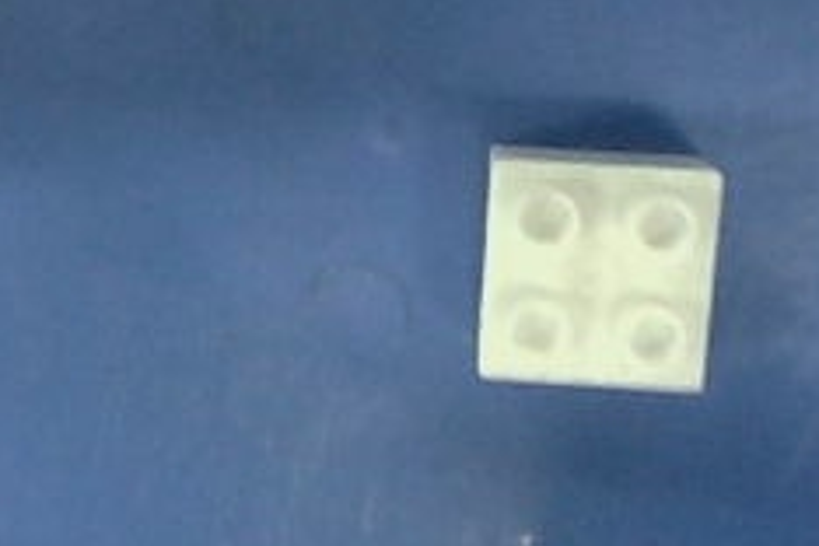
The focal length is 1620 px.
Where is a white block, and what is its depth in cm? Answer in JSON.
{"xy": [603, 236], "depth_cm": 23.5}
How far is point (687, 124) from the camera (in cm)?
25.1
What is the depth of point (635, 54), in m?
0.25
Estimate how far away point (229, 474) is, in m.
0.27
